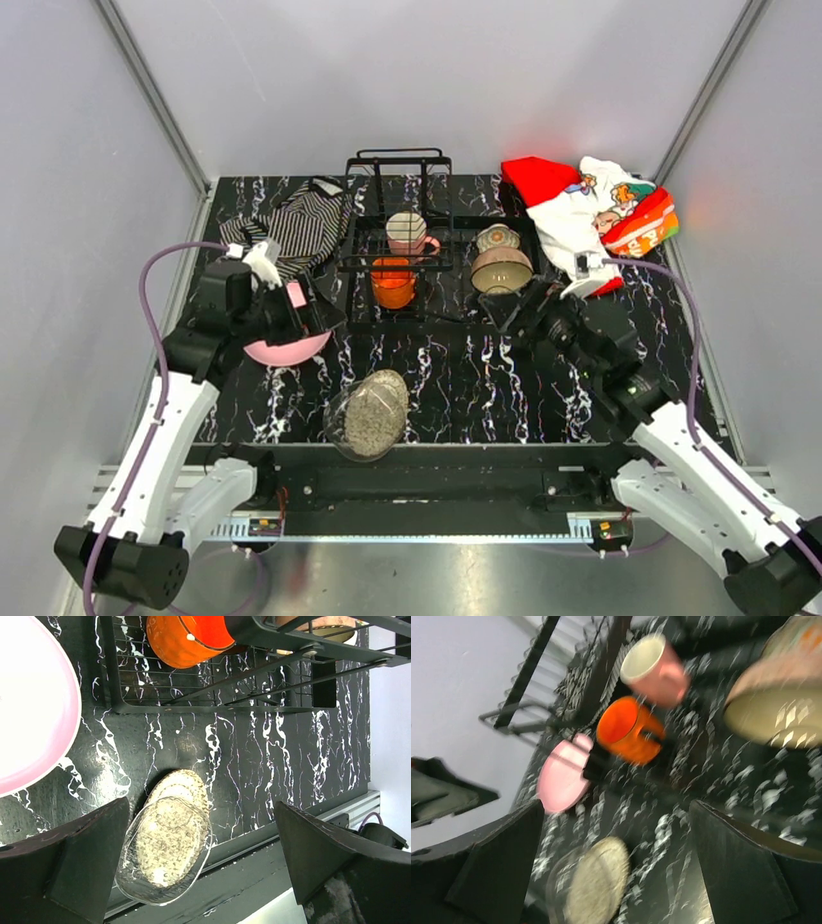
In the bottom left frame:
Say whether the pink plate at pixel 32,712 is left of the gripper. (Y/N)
Y.

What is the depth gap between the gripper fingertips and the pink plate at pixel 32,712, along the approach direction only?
Approx. 13.6 centimetres.

